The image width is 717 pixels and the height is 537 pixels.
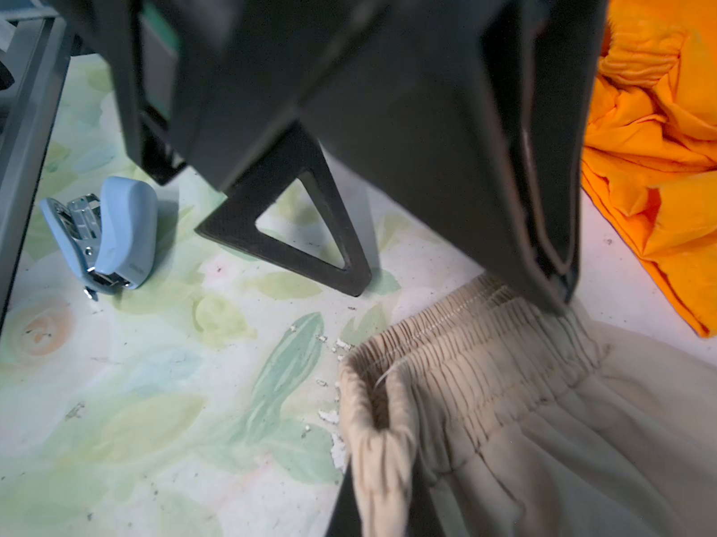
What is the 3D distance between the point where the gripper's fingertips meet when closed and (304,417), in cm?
5.8

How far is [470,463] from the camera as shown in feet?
0.419

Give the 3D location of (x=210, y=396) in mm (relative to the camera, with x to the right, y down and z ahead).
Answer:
(-69, 57, 147)

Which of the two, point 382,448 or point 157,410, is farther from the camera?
point 157,410

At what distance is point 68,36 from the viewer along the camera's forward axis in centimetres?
28.7

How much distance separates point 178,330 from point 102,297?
0.159 feet

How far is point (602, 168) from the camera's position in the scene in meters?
0.193

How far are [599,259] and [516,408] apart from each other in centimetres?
10.5

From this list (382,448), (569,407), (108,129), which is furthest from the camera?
(108,129)

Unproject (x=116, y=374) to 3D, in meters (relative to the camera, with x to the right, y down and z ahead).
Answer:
(-0.116, 0.048, 0.153)

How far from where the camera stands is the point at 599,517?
0.380 feet

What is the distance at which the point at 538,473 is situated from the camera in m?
0.123

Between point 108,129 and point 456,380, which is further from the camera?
point 108,129

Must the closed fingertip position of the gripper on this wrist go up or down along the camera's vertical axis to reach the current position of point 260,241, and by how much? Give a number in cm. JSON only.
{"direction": "up", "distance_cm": 6.1}

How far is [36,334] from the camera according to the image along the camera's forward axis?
16.4 centimetres

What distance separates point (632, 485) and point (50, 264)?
30.8cm

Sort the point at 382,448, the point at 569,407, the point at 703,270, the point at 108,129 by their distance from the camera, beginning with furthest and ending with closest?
1. the point at 108,129
2. the point at 703,270
3. the point at 569,407
4. the point at 382,448

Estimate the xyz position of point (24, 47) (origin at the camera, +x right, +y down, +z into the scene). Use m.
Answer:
(-0.275, -0.172, 0.276)

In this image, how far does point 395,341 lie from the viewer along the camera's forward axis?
5.73 inches

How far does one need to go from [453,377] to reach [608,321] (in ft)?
0.314

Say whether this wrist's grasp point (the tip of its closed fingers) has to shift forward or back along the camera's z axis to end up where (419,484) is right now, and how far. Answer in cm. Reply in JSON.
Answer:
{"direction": "back", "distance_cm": 2.0}

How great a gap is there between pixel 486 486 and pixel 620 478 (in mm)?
59

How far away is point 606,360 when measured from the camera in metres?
0.143

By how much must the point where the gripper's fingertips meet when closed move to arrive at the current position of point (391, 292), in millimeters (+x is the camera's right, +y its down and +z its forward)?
(14, -40, 75)

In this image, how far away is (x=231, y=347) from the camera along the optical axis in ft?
0.514

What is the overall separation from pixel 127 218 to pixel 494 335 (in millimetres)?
199
